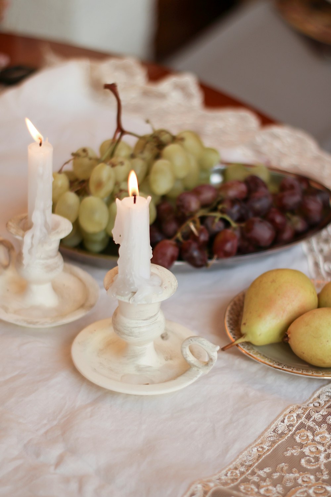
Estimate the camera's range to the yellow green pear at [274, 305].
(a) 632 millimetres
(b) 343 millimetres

a

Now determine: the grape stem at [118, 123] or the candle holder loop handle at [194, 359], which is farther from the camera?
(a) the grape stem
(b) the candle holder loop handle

a

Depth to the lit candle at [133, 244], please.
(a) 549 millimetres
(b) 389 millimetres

a

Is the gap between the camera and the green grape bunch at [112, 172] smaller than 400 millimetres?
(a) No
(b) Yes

a

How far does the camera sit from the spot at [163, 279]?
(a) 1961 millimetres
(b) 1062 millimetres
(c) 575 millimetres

c

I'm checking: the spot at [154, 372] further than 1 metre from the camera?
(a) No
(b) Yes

a

